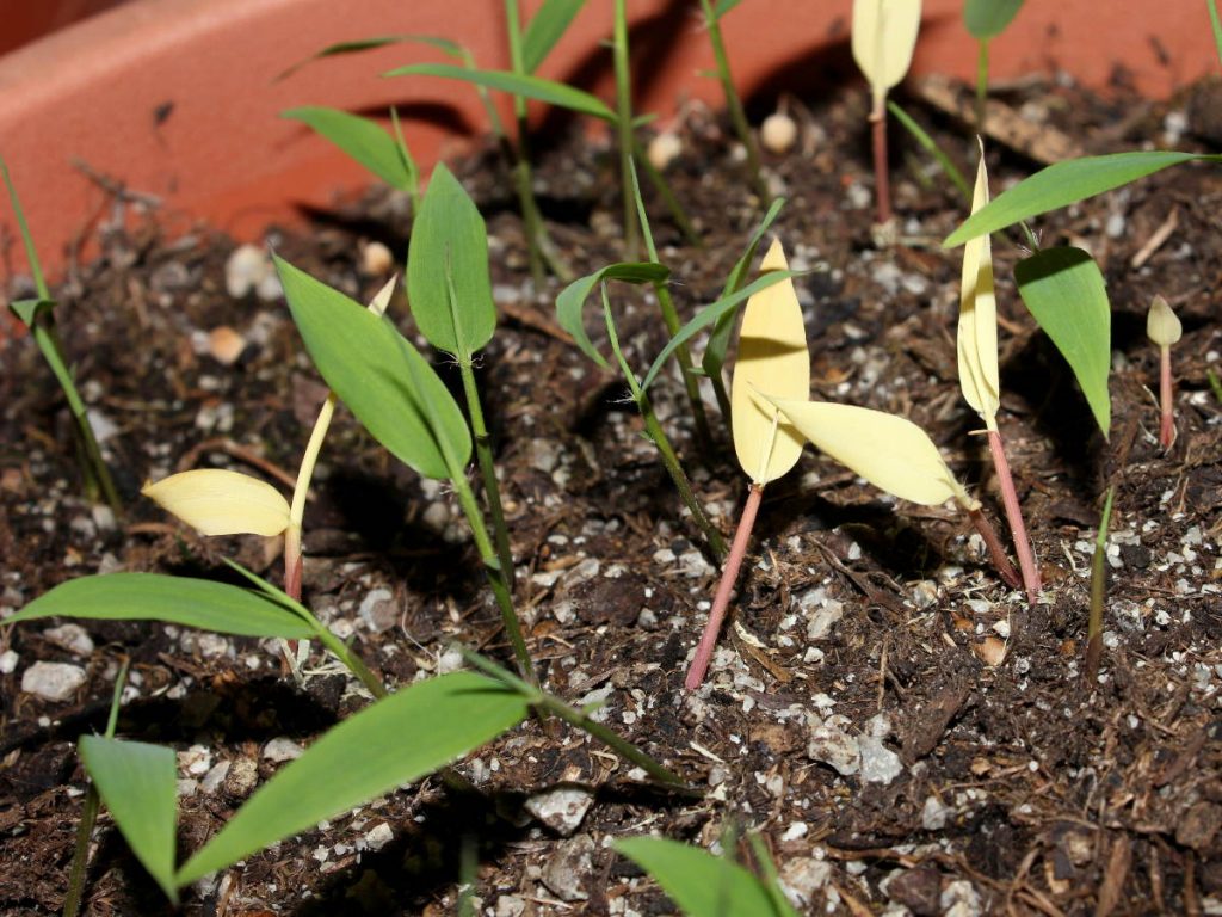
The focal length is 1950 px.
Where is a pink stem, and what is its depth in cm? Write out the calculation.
Position in the image: (724, 590)
Endpoints: (691, 690), (759, 485)
Size in pixels = √((759 − 691)² + (690 − 485)²) = 216 px
Real size ≈ 2.3 cm
Depth = focal length × real size / size in pixels = 1950 × 2.3 / 216 = 20.8 cm
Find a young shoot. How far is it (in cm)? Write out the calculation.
Position in the image: (986, 374)
Endpoints: (982, 147), (1030, 602)
Size in pixels = √((1030 − 982)² + (602 − 147)²) = 458 px
Real size ≈ 4.8 cm
Depth = focal length × real size / size in pixels = 1950 × 4.8 / 458 = 20.4 cm
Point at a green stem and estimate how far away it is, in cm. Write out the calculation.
Position in the image: (488, 469)
Endpoints: (466, 362), (510, 588)
Size in pixels = √((510 − 466)² + (588 − 362)²) = 230 px
Real size ≈ 2.4 cm
Depth = focal length × real size / size in pixels = 1950 × 2.4 / 230 = 20.3 cm
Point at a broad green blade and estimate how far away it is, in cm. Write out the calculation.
Position in the image: (365, 761)
Endpoints: (174, 878), (507, 688)
Size in pixels = √((507 − 174)² + (878 − 688)²) = 383 px
Real size ≈ 3.3 cm
Depth = focal length × real size / size in pixels = 1950 × 3.3 / 383 = 16.8 cm
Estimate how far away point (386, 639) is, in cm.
22.8
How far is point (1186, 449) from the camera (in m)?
0.22
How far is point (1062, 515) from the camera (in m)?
0.22
